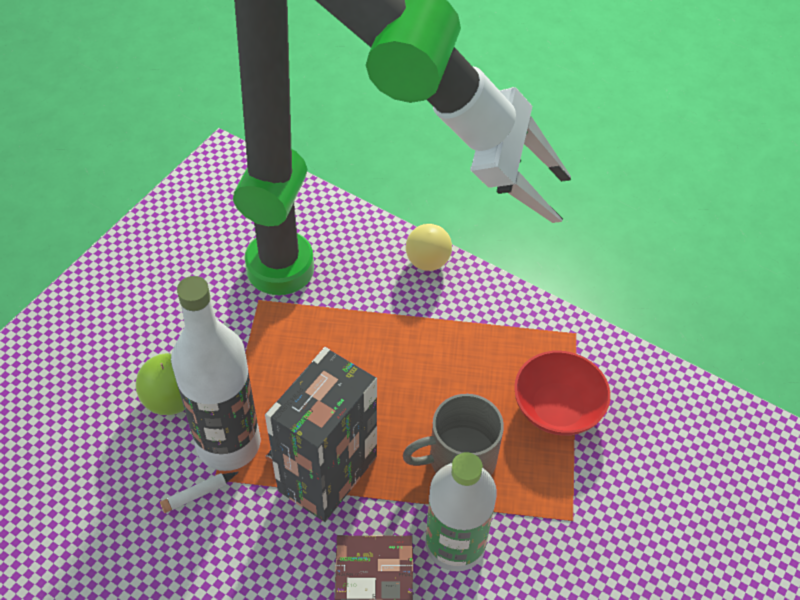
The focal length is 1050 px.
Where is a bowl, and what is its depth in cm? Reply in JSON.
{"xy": [562, 392], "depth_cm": 128.5}
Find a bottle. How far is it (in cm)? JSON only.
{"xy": [460, 513], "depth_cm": 104.5}
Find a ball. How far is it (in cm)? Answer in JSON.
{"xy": [428, 247], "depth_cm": 135.5}
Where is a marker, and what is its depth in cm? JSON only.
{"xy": [196, 491], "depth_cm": 118.5}
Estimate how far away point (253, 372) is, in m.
1.298
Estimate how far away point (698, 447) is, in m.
1.249
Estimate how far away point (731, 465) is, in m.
1.235
